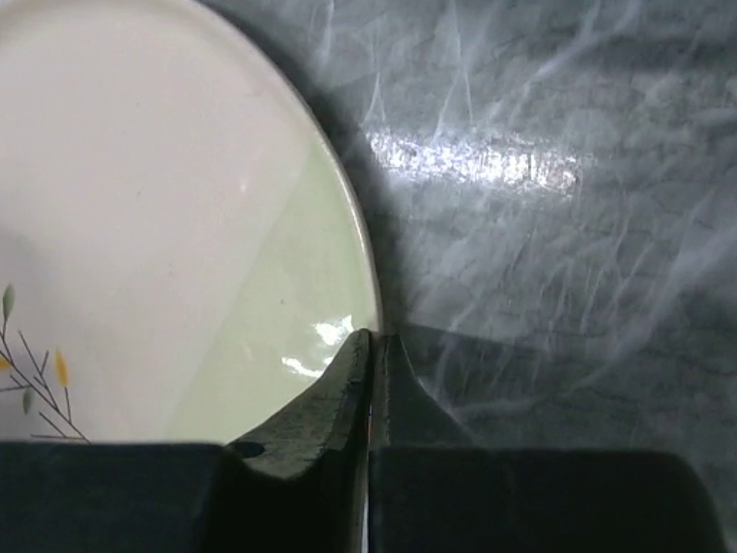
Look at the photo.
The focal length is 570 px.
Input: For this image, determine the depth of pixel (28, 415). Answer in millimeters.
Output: Estimated at 227 millimeters.
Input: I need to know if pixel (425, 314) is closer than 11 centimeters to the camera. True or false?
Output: false
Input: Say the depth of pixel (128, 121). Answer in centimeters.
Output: It's 17.9 centimeters away.
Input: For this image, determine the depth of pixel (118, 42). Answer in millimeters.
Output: The depth is 176 millimeters.
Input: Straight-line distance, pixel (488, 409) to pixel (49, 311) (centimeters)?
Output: Roughly 16.1 centimeters in a straight line.
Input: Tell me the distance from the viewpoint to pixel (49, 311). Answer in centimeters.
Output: Roughly 20.9 centimeters.
